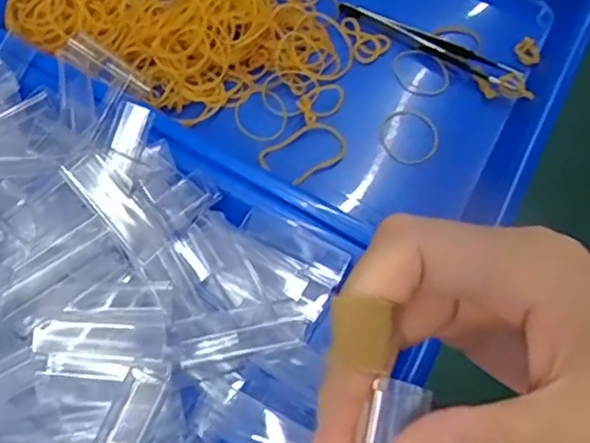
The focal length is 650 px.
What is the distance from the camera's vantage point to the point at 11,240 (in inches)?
11.10

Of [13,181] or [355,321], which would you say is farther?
[13,181]

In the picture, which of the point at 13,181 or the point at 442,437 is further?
the point at 13,181

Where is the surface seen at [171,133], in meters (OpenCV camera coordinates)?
(-0.066, -0.047, 0.341)

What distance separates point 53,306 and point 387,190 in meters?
0.188

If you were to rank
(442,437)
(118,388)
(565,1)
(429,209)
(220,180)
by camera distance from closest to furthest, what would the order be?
(442,437) → (118,388) → (220,180) → (429,209) → (565,1)

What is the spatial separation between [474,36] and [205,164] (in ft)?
0.669

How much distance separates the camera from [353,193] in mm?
367

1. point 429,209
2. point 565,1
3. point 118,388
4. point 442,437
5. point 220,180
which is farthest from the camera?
point 565,1

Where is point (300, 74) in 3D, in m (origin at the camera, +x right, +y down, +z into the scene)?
(0.003, -0.088, 0.386)

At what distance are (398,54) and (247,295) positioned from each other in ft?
0.628

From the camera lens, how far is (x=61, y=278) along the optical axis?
0.928 feet

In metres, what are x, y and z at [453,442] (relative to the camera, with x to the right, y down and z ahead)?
(0.040, 0.056, 0.179)

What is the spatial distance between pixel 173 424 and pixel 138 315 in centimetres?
4.8

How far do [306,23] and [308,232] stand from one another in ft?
0.481

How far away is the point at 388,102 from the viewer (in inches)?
15.56

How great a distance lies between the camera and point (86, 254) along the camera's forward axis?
0.941ft

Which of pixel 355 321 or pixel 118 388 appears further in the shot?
pixel 118 388

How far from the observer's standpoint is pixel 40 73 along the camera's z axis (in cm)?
34.6

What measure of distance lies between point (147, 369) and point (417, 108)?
21.9 cm

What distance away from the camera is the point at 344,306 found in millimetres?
184

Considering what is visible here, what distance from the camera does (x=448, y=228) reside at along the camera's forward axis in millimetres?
193

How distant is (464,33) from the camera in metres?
0.425
